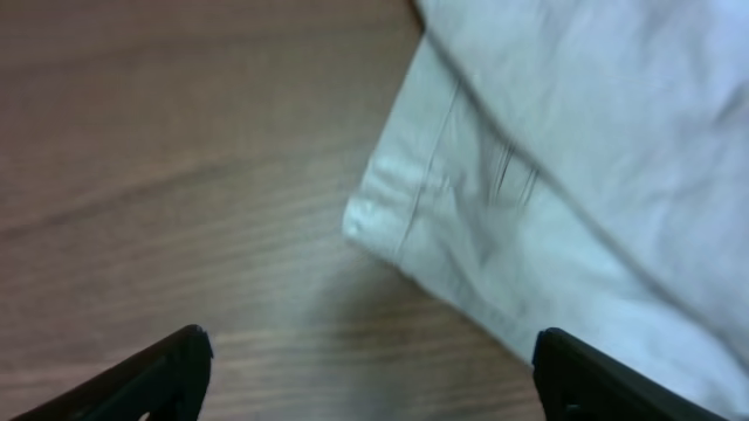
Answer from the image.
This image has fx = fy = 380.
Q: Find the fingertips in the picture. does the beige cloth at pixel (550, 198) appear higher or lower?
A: Higher
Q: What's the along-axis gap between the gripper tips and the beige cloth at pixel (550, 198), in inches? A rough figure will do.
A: 4 in
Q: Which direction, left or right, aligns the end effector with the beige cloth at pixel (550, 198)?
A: Right
